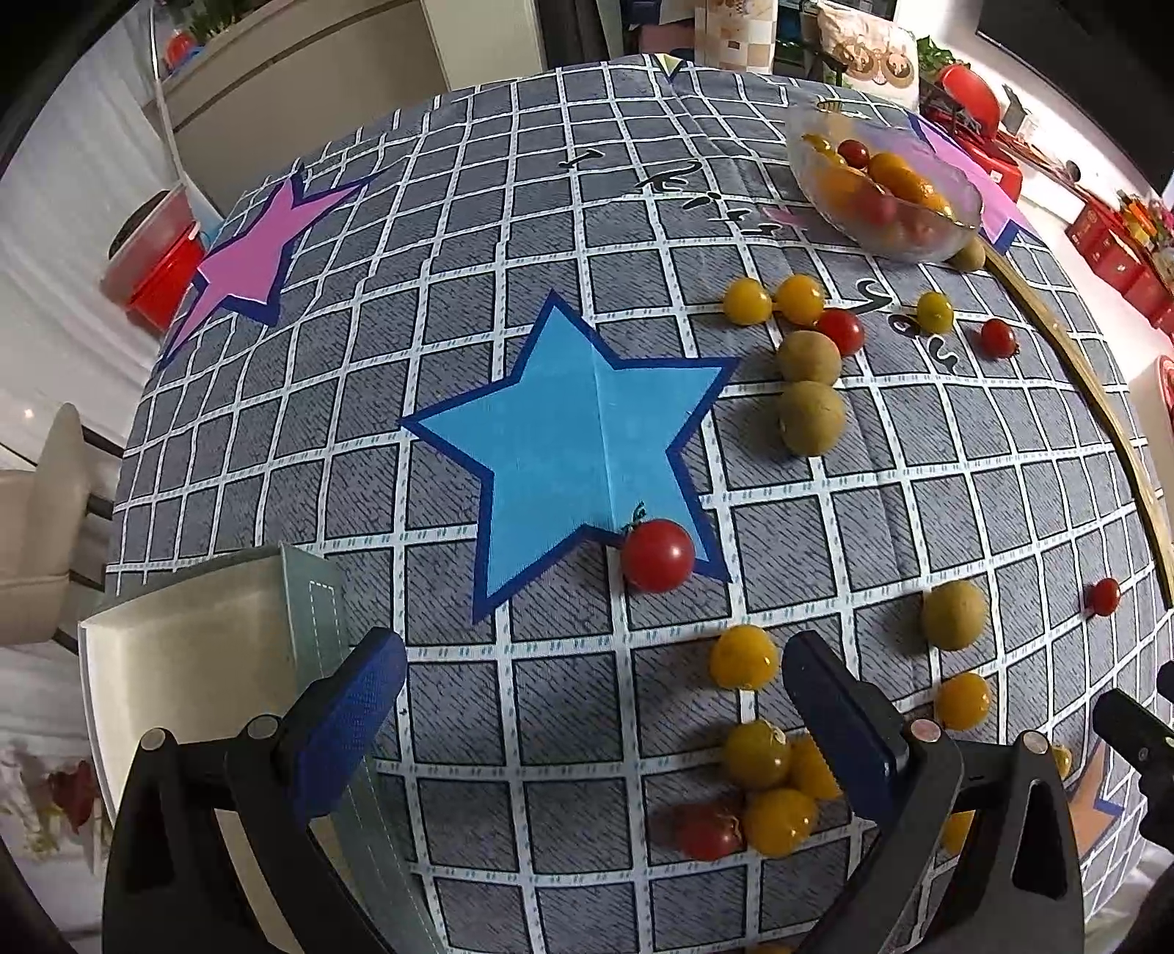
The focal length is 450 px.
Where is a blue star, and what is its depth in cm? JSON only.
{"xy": [577, 439], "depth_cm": 16.5}
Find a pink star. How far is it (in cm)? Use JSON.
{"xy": [242, 276], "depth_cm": 23.5}
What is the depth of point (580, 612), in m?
0.14
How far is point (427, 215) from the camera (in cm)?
22.2
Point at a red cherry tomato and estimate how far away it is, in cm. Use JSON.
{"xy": [658, 558], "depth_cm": 13.1}
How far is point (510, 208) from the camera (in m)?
0.21
